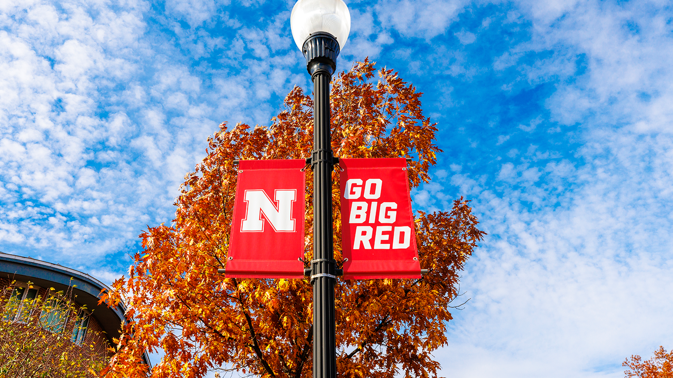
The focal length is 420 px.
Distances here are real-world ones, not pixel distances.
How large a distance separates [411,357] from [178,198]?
5754 mm

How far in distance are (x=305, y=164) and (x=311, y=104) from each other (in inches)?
261

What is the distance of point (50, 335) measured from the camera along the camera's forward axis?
14.4m

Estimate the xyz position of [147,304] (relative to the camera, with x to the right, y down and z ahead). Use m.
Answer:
(-3.50, 2.15, 7.77)

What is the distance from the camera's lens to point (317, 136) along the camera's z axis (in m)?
4.32

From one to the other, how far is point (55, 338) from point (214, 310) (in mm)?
10209

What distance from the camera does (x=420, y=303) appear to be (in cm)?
724

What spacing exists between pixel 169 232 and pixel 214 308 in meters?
1.95

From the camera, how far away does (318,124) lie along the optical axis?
4375 mm

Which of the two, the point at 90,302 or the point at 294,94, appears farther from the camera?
the point at 90,302

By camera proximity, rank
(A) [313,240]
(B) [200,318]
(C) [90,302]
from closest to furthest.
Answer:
(A) [313,240] < (B) [200,318] < (C) [90,302]

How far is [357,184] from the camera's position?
13.8 feet

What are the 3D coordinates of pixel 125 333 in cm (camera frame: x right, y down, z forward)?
(-400, 275, 797)

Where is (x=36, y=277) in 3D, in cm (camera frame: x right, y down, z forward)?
(-1488, 440, 2083)

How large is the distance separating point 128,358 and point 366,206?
18.2 ft

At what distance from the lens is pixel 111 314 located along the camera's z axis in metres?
27.9

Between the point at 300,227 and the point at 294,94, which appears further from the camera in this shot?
the point at 294,94

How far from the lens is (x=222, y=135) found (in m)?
9.05

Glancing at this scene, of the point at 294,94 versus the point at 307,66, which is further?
the point at 294,94

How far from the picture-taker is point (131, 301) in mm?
7809

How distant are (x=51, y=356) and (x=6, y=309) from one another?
81.8 inches

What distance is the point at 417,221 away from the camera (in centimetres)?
853

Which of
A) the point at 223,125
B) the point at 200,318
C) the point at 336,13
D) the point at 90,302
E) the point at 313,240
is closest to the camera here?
the point at 313,240
